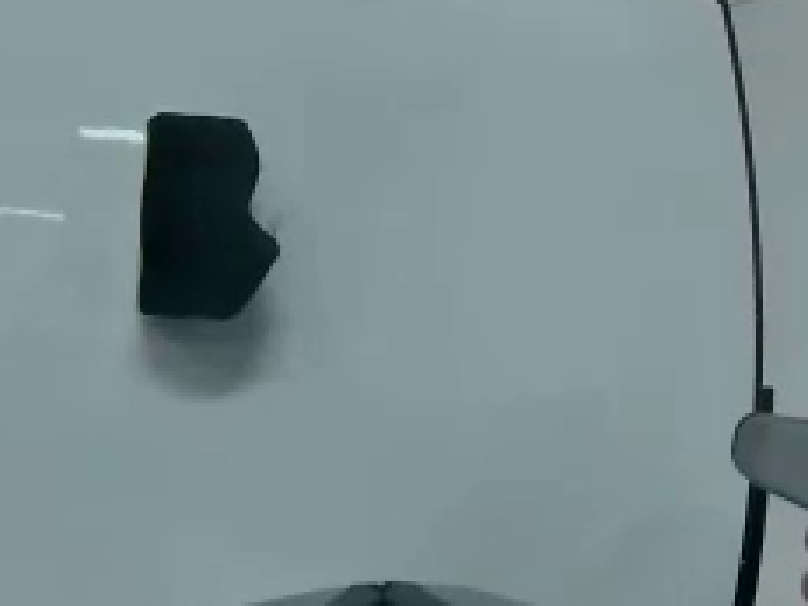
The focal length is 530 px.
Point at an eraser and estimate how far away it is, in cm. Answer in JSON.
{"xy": [204, 218], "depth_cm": 26.0}
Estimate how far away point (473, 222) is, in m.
0.390
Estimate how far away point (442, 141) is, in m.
0.379
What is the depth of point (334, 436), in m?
0.330
